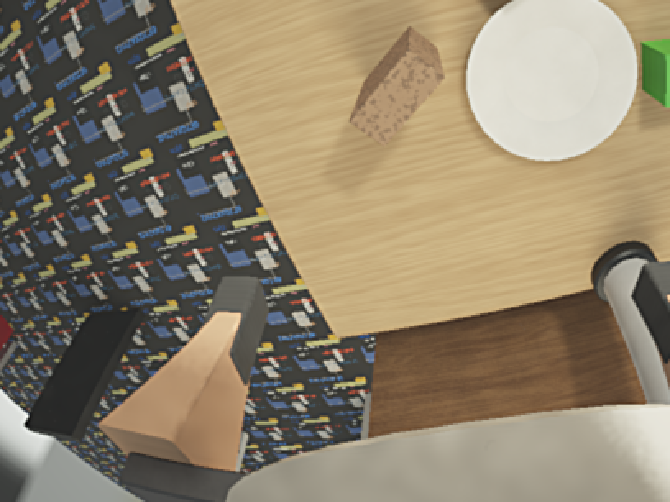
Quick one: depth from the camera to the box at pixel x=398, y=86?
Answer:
about 27.4 centimeters
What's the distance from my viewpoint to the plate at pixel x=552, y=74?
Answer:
about 33.1 centimeters
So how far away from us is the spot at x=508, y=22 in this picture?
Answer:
about 30.4 centimeters
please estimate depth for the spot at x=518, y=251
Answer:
about 46.5 centimeters
